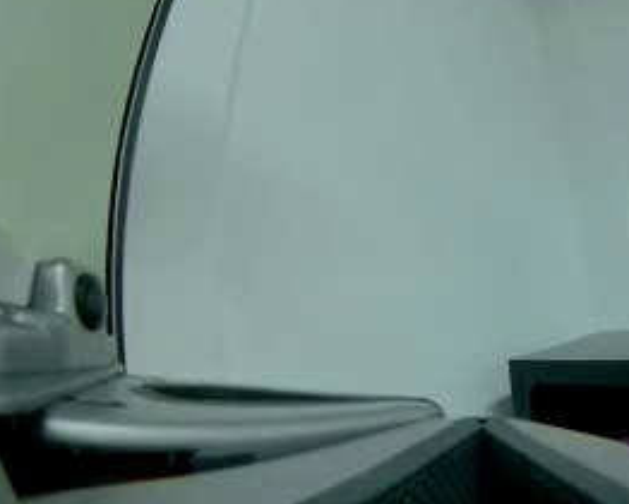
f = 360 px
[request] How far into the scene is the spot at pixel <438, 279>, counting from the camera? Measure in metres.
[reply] 0.563 m
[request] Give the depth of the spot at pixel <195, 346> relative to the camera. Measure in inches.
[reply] 15.7 in
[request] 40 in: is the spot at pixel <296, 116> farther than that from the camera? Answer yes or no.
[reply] no
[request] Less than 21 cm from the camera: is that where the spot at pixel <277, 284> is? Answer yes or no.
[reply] no
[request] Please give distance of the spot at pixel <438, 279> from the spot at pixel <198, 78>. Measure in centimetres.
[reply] 43.6 cm
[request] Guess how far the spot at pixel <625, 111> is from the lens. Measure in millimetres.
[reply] 694 mm
